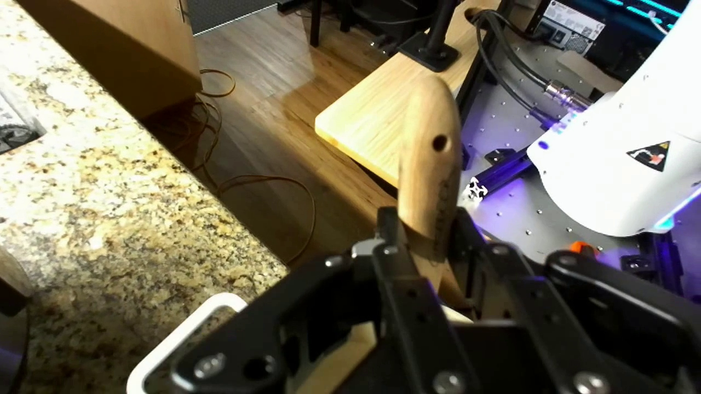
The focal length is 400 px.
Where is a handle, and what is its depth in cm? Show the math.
Location: (429, 159)
Edges: (399, 180), (458, 184)
Apparent span = √((458 − 399)² + (184 − 180)²) = 59 px
True span ≈ 2.1 cm
Depth = focal length × true span / apparent span = 400 × 2.1 / 59 = 14.2 cm
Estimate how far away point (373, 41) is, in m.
2.173
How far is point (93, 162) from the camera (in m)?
0.499
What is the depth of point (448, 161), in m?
0.139
